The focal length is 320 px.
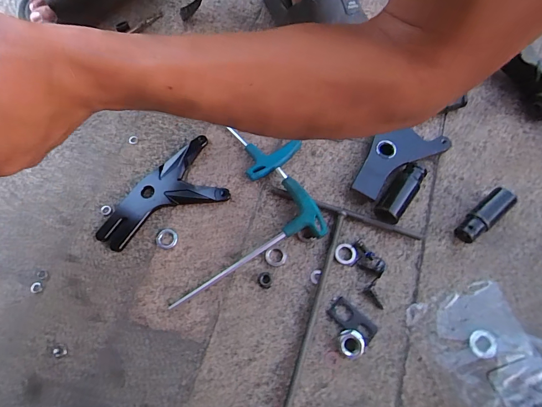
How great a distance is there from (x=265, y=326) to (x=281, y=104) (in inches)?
9.79

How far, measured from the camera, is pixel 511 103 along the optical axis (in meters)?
0.43

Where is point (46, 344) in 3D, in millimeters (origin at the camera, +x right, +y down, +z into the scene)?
(-243, 152, 350)

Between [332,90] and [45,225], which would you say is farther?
[45,225]

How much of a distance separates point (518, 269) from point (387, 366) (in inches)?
7.26

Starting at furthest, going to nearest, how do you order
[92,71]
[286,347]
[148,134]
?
[148,134] → [286,347] → [92,71]

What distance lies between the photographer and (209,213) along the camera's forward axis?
1.303ft

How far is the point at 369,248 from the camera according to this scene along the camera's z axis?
1.225ft

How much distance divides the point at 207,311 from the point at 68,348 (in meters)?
0.15

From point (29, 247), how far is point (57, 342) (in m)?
0.12

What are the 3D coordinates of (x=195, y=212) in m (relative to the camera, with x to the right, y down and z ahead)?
(-0.093, 0.011, 0.398)

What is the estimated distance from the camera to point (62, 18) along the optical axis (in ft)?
1.55

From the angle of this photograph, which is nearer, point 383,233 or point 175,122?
point 383,233

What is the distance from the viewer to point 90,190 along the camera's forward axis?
1.353ft

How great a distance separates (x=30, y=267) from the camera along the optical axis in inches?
15.00

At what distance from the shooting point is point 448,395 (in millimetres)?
319

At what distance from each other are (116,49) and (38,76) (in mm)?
41

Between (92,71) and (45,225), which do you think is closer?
(92,71)

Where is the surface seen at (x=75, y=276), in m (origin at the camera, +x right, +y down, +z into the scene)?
(-0.228, 0.085, 0.375)

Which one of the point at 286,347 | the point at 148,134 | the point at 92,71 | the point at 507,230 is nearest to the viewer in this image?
the point at 92,71

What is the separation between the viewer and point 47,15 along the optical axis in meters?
0.48

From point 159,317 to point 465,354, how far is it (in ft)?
1.07

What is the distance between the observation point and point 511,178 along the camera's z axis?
1.291ft
